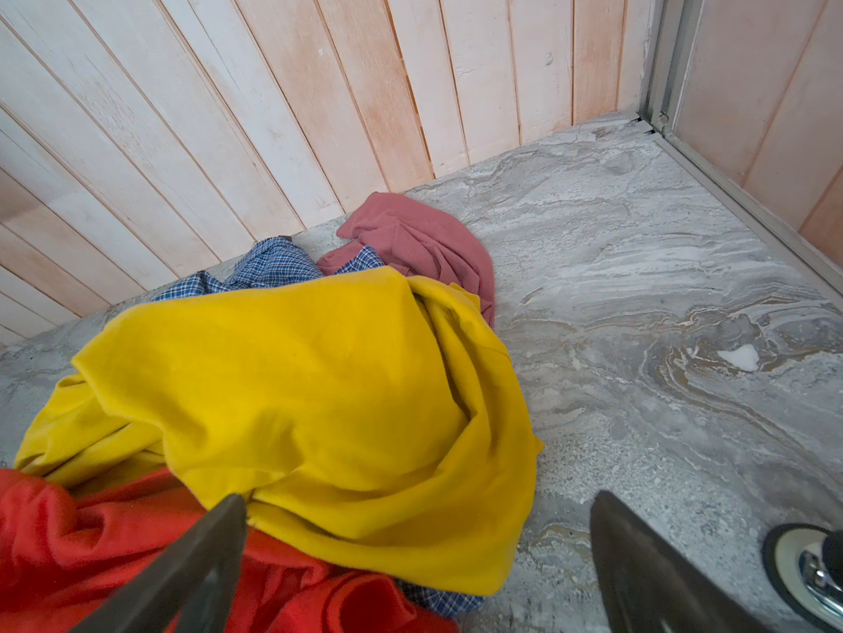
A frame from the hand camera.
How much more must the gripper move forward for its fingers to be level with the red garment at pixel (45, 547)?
About 38 mm, forward only.
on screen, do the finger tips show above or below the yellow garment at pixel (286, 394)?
In the photo, the finger tips are below the yellow garment at pixel (286, 394).
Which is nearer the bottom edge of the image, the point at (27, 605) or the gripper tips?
The point at (27, 605) is nearer the bottom of the image than the gripper tips.
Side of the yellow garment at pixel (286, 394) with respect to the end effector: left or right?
Left, judging by the image.
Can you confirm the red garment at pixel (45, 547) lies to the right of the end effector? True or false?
False.
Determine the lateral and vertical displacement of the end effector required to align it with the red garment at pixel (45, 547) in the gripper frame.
Move the gripper 168 mm to the left and 76 mm down.
